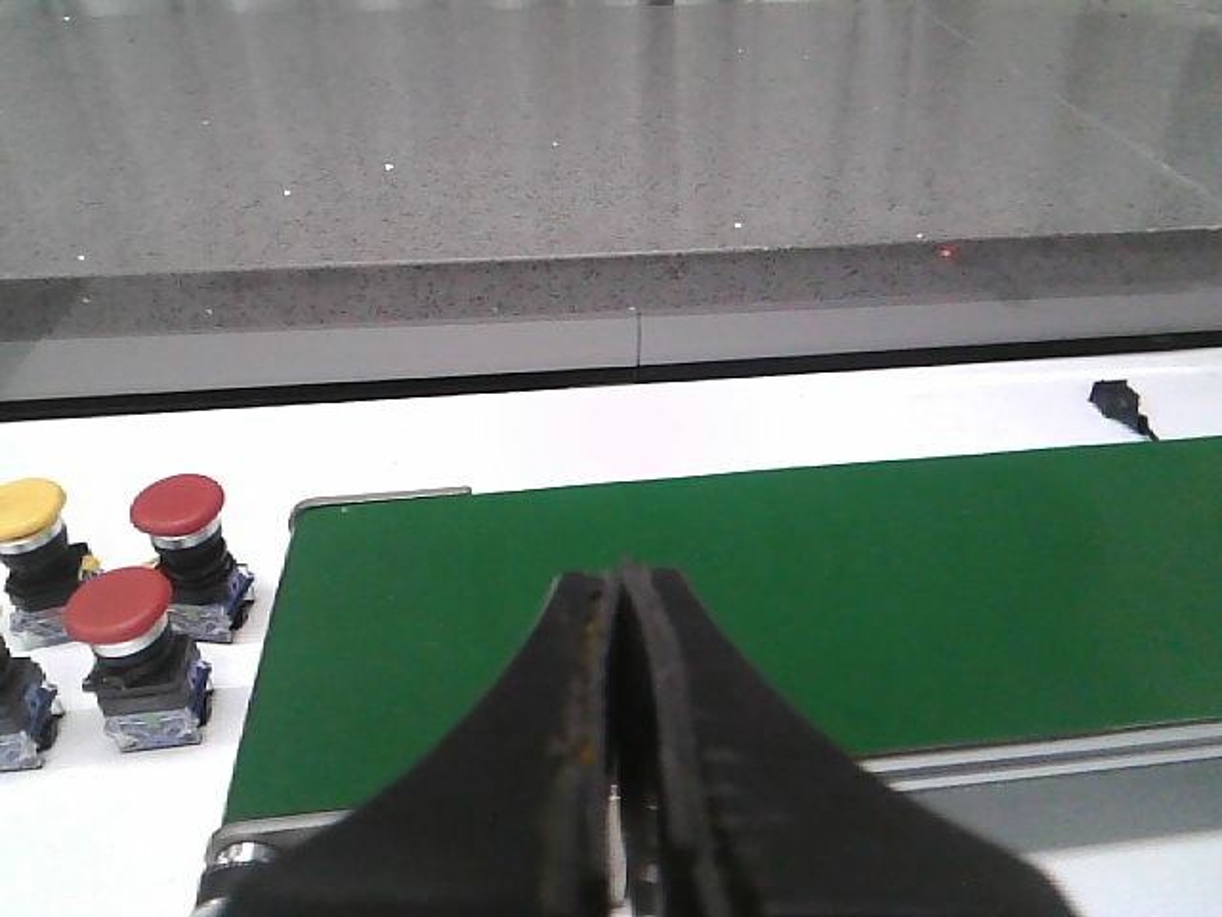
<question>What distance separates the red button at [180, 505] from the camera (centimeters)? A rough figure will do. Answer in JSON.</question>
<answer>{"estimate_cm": 41}</answer>
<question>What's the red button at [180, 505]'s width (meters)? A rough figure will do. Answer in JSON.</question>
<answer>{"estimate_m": 0.04}</answer>
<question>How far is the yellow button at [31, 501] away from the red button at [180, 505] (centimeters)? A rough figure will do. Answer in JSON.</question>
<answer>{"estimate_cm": 7}</answer>
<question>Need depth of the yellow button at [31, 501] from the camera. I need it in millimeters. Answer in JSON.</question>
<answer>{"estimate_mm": 410}</answer>
